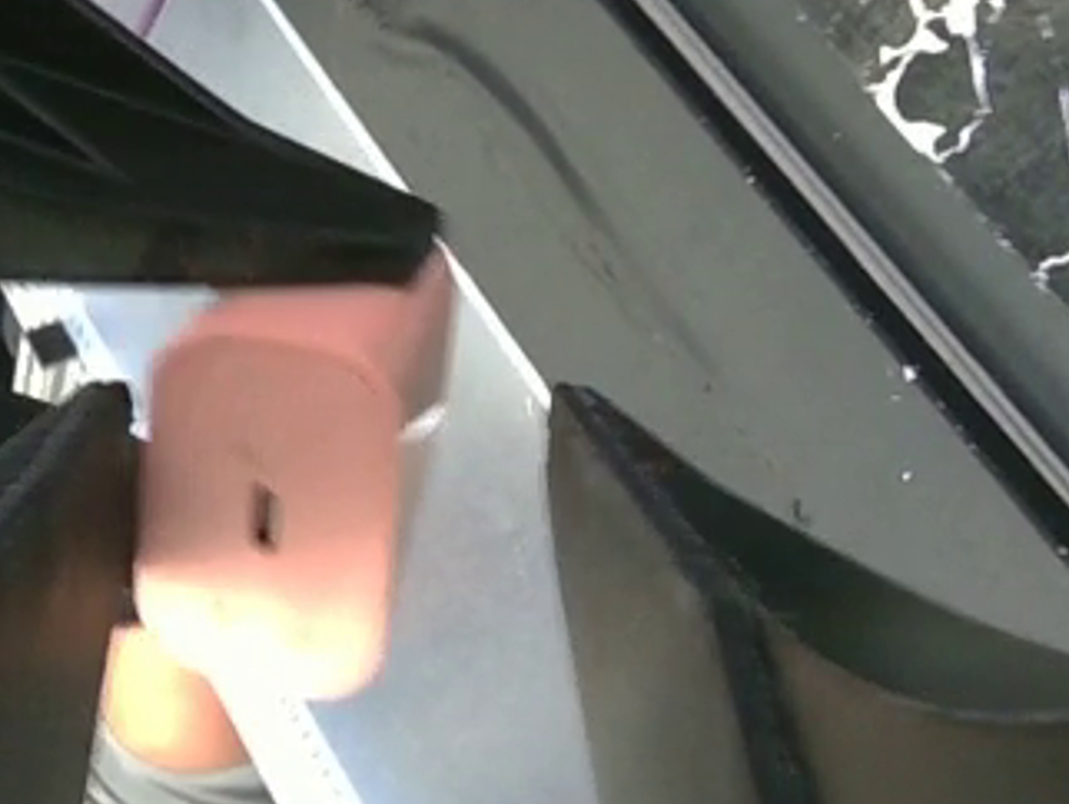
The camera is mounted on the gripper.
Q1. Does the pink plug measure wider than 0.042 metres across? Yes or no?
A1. no

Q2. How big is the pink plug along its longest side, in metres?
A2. 0.042 metres

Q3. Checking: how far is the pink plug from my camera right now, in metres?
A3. 0.133 metres

